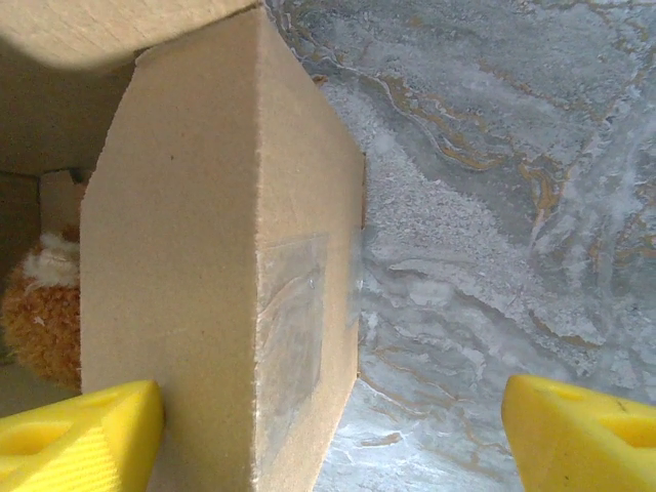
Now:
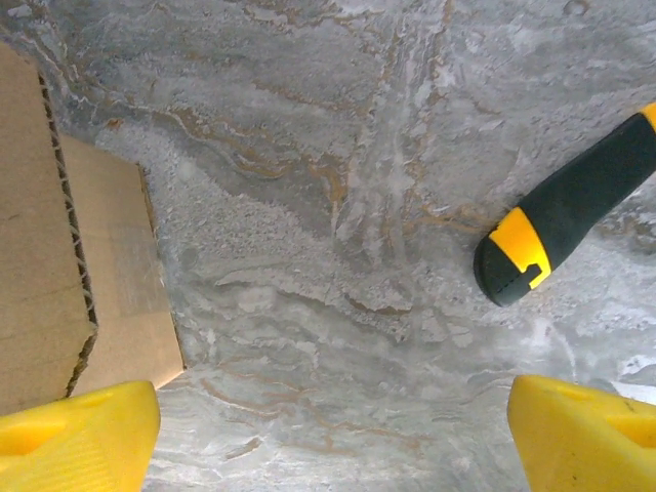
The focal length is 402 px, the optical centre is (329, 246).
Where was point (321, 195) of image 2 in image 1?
[528, 199]
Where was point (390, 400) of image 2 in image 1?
hidden
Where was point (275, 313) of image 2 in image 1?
[447, 312]
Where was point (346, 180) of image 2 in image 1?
[561, 189]
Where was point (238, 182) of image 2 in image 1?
[437, 167]
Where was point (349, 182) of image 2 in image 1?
[563, 192]
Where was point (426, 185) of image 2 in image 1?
[655, 213]
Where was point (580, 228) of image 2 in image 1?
out of view
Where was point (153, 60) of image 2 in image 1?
[372, 21]
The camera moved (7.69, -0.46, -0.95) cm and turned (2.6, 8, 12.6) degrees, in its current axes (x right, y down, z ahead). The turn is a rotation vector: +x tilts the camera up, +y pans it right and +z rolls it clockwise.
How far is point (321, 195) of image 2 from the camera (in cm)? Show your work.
Match in image 1: (528, 199)
Lens distortion: small
With the camera's turn undone = (528, 199) rotated by (-2.6, -8, -12.6) degrees = (450, 186)
Disparity in x = 450 - 321 = 129 px
Pixels from centre = 450 - 329 = 121 px
Depth = (focal length * move right - pixels from centre * move ahead) / disparity = (402 * 7.69 - 121 * (-0.95)) / 129 = (3091.38 - (-114.95)) / 129 = 3206.33 / 129 = 24.9 cm
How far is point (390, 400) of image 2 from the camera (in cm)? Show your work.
Match in image 1: hidden, so can't triangulate
Depth by eye ~ 23.9 cm
